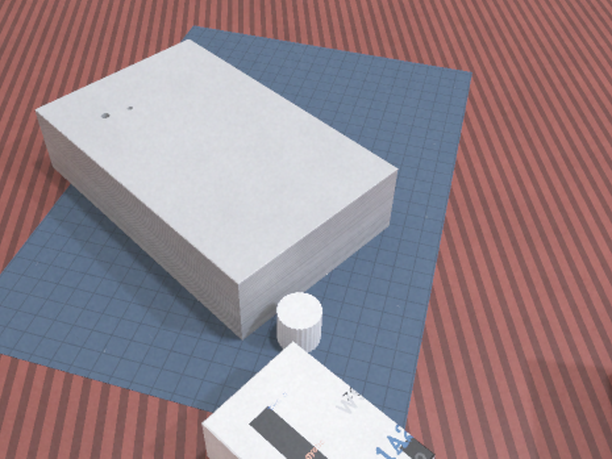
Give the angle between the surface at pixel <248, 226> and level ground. About 0 deg
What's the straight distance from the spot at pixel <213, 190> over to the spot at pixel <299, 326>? About 0.103 meters
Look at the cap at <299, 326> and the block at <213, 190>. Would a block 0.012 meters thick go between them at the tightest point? Nope
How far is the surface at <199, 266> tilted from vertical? About 0 deg
